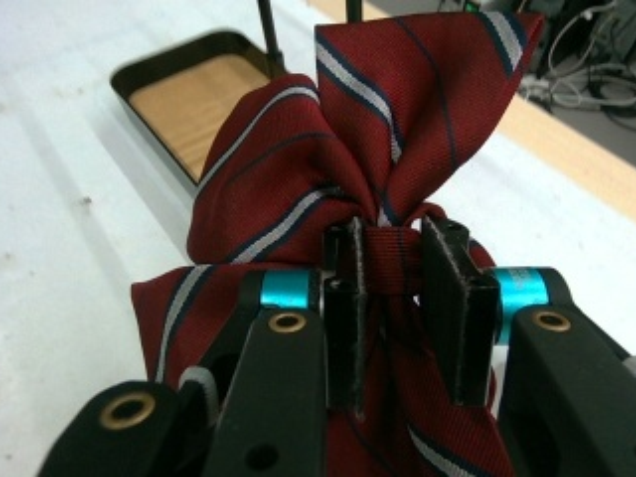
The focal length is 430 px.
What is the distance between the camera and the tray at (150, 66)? around 30.9 cm
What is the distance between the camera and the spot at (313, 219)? around 11.0 cm
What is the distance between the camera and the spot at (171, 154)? around 25.0 cm
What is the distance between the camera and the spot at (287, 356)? around 6.1 cm
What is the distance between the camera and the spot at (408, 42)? around 10.0 cm
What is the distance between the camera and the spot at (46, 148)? around 30.1 cm
